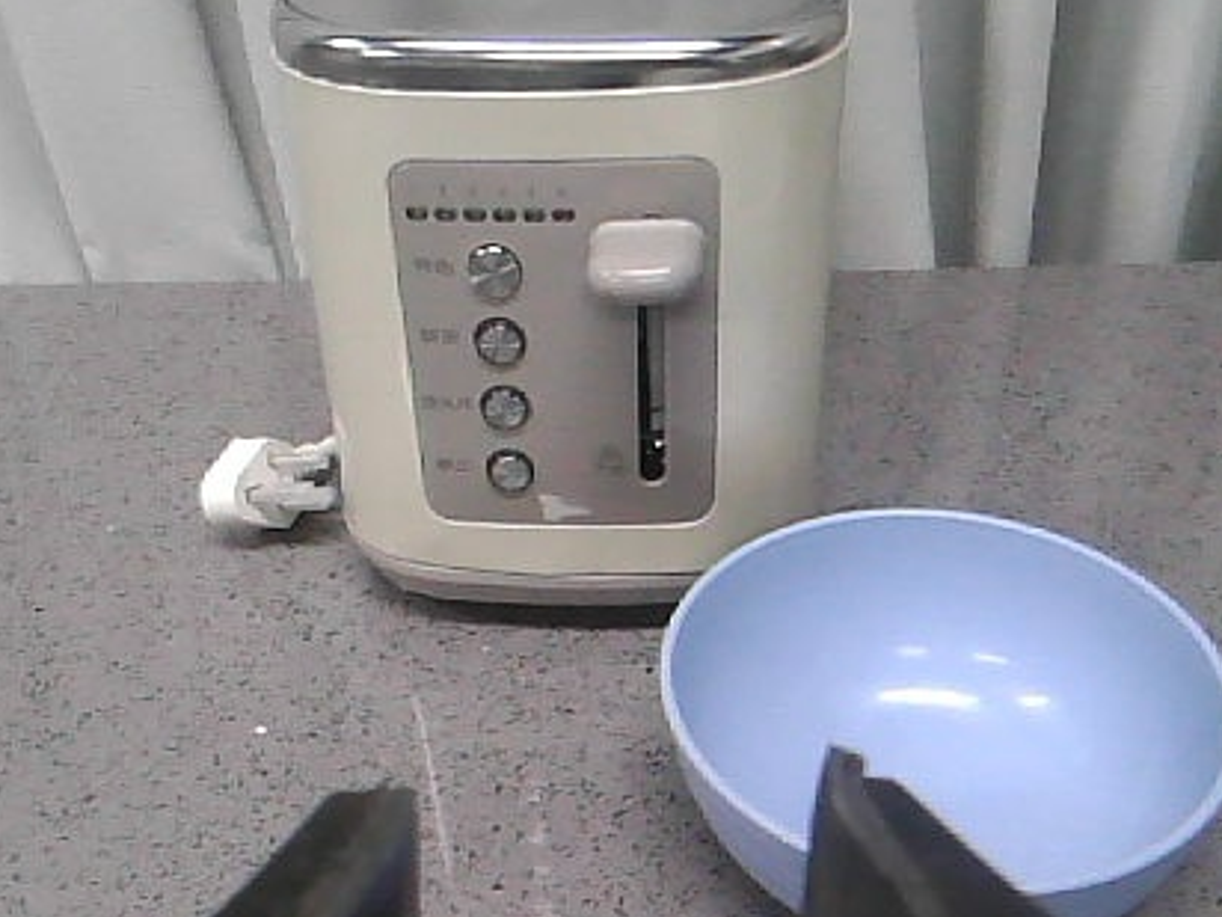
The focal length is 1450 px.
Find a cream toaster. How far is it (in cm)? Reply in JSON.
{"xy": [562, 102], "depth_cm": 34.4}
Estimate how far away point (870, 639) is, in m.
0.401
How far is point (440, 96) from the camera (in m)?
0.345
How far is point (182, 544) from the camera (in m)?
0.488
